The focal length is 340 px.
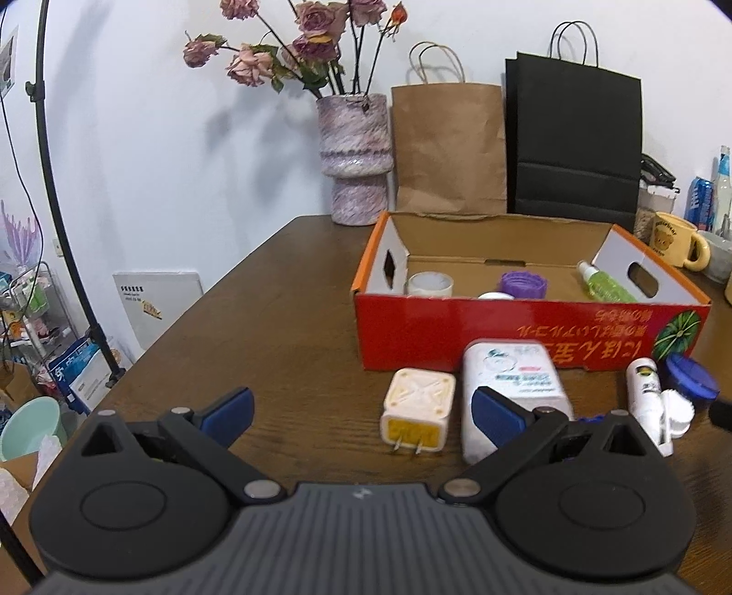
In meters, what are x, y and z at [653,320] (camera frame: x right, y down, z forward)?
(0.240, 0.013, 0.205)

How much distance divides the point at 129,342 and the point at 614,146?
1.636 metres

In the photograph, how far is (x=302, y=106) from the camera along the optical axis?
632 mm

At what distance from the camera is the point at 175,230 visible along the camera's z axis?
2.777ft

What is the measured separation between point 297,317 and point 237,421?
0.241 metres

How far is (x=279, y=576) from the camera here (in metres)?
0.037

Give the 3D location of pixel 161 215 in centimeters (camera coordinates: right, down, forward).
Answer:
(-57.8, -25.6, 83.1)

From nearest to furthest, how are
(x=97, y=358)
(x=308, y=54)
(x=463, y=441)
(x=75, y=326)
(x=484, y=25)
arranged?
(x=463, y=441) < (x=308, y=54) < (x=484, y=25) < (x=97, y=358) < (x=75, y=326)

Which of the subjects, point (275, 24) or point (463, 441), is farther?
point (275, 24)

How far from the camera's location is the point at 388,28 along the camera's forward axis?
346mm

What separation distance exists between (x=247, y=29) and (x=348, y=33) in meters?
0.240

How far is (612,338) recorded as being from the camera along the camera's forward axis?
22.1 centimetres

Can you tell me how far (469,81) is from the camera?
0.536 meters

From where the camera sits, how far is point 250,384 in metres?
0.269

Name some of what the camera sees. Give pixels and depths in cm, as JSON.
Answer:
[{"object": "white jar", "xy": [430, 284], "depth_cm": 35.8}, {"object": "brown paper bag", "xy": [450, 147], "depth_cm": 55.7}, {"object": "red cardboard box", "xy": [457, 342], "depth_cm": 24.4}, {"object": "white bottle", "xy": [513, 379], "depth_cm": 19.1}, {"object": "green bottle", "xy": [603, 286], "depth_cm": 32.0}, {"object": "cream plug adapter", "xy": [418, 412], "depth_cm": 19.2}]

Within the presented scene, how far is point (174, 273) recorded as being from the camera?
0.912m

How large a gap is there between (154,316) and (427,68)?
3.583 ft

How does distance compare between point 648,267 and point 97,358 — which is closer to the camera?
point 648,267
